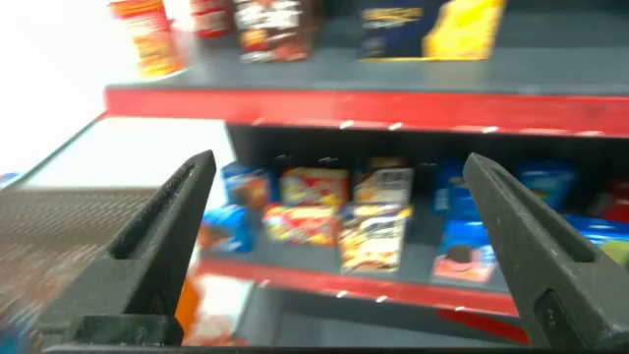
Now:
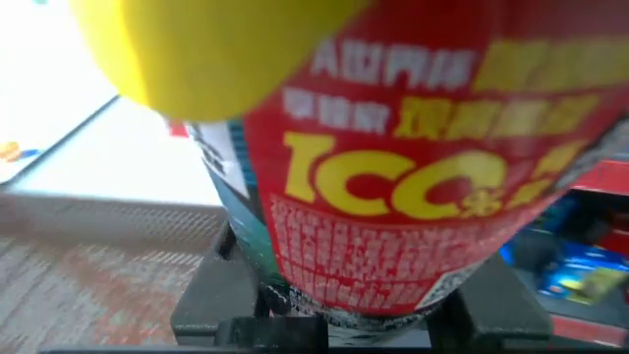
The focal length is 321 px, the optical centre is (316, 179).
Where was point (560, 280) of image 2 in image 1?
hidden
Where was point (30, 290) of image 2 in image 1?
out of view
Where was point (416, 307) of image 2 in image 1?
out of view
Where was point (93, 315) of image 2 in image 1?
out of view
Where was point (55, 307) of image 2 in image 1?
out of view
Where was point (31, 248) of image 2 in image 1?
out of view
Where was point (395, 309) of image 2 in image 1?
out of view
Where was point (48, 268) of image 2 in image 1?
out of view
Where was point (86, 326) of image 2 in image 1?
out of view
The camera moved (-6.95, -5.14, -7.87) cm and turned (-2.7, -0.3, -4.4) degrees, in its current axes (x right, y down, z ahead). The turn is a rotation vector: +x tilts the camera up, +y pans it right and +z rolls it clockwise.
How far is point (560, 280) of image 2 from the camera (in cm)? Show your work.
Match in image 1: hidden, so can't triangulate
Estimated depth ≈ 73.1 cm
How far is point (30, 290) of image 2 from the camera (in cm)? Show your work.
Match in image 1: out of view, so can't triangulate
Estimated depth ≈ 42.5 cm
